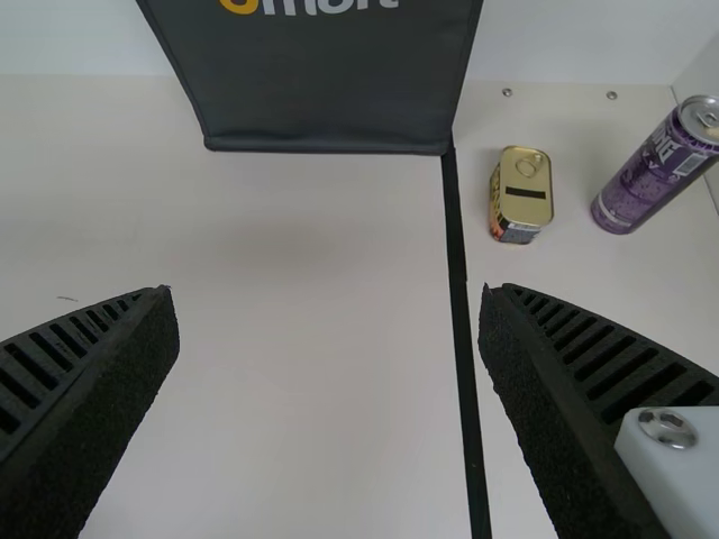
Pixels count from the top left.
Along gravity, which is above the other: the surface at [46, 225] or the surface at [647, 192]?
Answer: The surface at [647, 192].
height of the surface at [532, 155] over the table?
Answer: 1.9 in.
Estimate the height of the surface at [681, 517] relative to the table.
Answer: 14.7 in.
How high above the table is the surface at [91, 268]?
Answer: 0.0 in.
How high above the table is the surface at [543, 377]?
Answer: 13.9 in.
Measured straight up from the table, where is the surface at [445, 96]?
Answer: 3.3 in.
